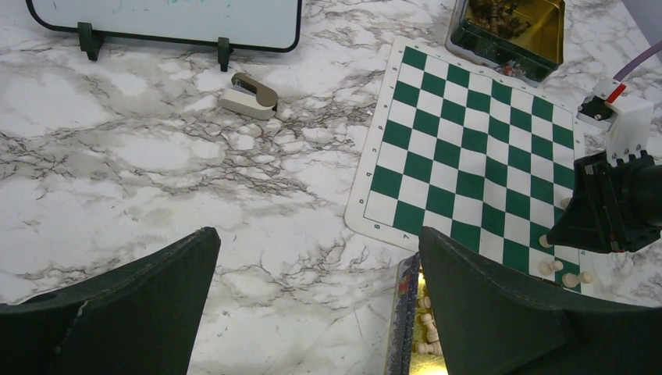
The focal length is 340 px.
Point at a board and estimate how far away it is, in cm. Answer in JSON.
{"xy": [258, 23], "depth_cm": 41.6}
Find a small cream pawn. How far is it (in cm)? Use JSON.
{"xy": [548, 267], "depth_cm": 42.2}
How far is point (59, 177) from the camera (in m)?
0.343
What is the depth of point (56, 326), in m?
0.061
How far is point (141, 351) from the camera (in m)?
0.088
